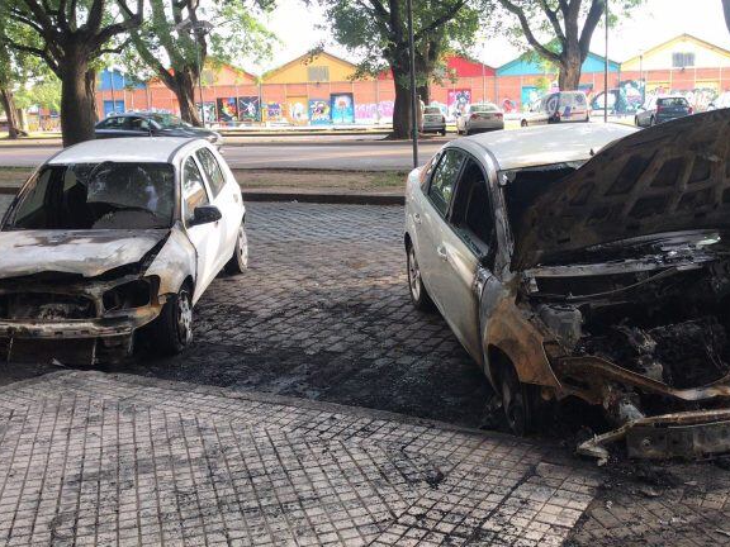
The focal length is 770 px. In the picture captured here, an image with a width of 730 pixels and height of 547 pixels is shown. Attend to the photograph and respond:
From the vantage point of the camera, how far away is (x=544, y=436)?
13.0ft

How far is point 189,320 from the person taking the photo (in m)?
6.27

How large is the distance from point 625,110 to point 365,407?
56.1 meters

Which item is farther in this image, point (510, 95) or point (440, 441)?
point (510, 95)

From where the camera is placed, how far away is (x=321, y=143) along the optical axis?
33465mm

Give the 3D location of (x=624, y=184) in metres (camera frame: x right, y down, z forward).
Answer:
(1.34, -0.46, 3.93)

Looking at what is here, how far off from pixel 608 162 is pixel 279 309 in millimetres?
4047

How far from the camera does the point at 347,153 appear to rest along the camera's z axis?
2569 cm

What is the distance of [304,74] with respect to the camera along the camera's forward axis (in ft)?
210

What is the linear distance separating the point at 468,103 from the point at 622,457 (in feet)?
191

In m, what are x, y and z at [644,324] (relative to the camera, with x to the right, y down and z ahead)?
(1.53, 0.28, 4.17)

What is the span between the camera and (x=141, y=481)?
3727 millimetres

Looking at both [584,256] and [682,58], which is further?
[682,58]

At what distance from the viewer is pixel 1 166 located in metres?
23.2

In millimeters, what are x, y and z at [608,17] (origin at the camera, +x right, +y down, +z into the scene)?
(11655, -12263, 36502)

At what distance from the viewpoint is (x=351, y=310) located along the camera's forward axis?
6997mm

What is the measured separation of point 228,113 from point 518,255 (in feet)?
206

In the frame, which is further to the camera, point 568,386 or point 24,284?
point 24,284

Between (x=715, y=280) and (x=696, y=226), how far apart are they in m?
0.39

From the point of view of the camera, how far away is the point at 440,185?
5.88 metres

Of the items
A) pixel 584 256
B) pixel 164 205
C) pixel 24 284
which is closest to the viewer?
pixel 584 256

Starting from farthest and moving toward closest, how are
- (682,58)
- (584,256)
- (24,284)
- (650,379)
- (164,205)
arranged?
1. (682,58)
2. (164,205)
3. (24,284)
4. (584,256)
5. (650,379)

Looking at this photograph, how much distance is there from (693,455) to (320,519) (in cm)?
164
